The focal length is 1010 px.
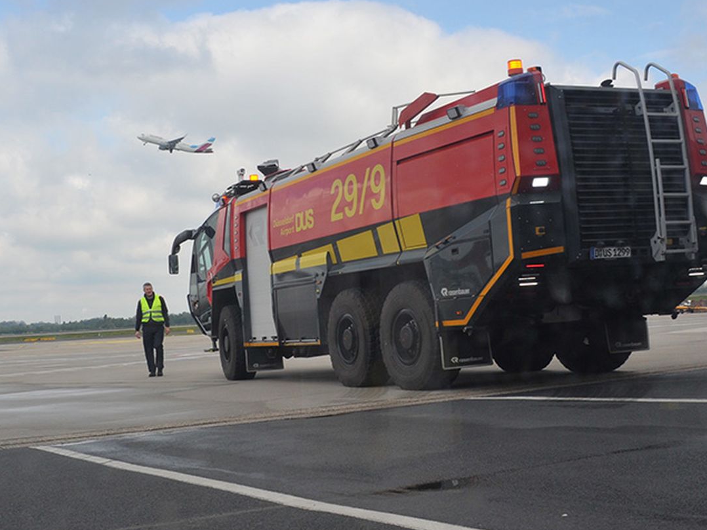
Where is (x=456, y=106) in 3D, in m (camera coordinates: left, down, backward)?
(-1.13, -1.74, -11.09)

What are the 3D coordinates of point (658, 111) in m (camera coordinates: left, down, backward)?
(-3.37, -1.70, -11.12)

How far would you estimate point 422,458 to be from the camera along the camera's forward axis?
6.65 meters

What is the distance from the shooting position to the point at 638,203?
10749 millimetres

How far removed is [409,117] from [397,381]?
3.14m

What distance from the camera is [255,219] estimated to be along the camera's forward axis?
640 inches

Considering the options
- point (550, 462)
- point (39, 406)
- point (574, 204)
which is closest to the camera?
point (550, 462)

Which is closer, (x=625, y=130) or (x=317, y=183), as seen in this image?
(x=625, y=130)

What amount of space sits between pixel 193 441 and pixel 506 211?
153 inches

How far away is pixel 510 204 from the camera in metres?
10.1

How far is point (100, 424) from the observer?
33.0ft

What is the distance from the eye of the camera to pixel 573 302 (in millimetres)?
11243

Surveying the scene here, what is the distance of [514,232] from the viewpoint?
1001 cm

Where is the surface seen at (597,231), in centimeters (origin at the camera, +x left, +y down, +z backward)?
(-252, -35, -1044)

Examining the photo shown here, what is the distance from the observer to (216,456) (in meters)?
7.40

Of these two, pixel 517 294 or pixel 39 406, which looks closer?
pixel 517 294

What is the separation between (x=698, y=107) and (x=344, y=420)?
5.63m

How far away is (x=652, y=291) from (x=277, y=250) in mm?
5953

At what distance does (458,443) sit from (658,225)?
15.2 ft

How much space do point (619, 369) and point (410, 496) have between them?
848cm

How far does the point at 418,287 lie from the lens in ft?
38.2

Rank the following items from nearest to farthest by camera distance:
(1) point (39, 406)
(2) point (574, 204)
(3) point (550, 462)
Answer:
(3) point (550, 462)
(2) point (574, 204)
(1) point (39, 406)
